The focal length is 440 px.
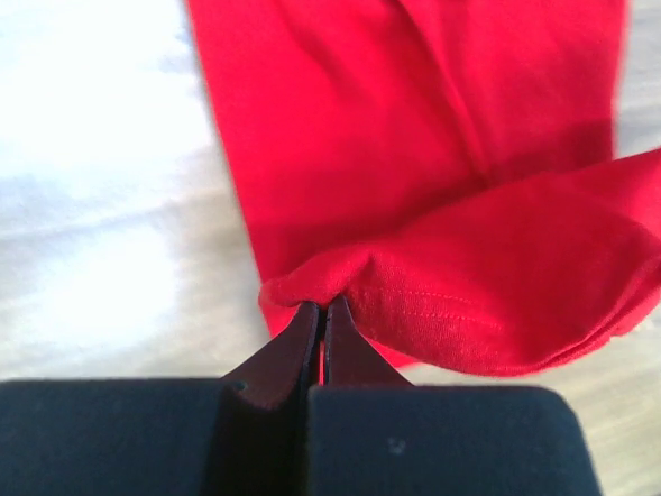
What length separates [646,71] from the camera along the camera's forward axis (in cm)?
23.6

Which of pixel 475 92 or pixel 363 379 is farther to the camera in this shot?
pixel 475 92

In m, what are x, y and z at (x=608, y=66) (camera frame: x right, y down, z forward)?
(0.145, -0.094, 0.222)

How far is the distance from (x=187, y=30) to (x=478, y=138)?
0.466 feet

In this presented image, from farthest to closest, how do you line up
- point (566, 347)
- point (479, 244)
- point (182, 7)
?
point (182, 7) → point (479, 244) → point (566, 347)

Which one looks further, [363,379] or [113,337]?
[113,337]

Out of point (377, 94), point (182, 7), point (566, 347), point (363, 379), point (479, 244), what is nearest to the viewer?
point (363, 379)

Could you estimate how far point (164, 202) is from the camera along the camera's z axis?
0.655 ft

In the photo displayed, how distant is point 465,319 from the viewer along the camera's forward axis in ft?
0.445

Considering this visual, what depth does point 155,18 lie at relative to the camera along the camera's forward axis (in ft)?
0.578

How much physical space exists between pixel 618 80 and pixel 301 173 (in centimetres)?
17.8

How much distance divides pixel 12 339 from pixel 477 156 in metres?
0.237

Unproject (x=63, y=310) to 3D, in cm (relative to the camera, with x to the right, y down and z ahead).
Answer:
(-12.3, 2.9, 20.4)

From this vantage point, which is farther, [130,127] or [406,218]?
[406,218]

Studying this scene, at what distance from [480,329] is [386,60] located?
129 mm

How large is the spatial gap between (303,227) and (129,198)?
0.257 feet

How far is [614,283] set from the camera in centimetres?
13.6

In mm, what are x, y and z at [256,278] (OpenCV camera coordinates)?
(-37, 15, 221)

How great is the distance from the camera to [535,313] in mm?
138

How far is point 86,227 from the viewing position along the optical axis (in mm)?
195

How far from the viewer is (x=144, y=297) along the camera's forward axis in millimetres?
211

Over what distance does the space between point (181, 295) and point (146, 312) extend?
0.018 metres

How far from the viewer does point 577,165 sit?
232mm
